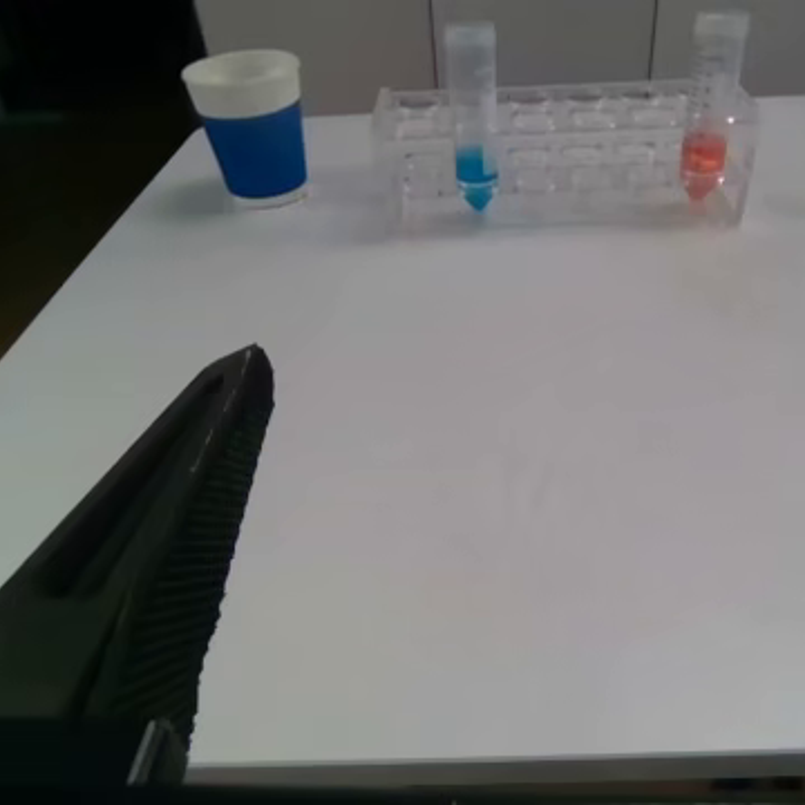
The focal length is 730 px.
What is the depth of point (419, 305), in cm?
41.6
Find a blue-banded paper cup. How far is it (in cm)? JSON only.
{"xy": [240, 81], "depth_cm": 46.2}
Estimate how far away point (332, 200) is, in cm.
52.9
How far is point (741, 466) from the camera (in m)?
0.306
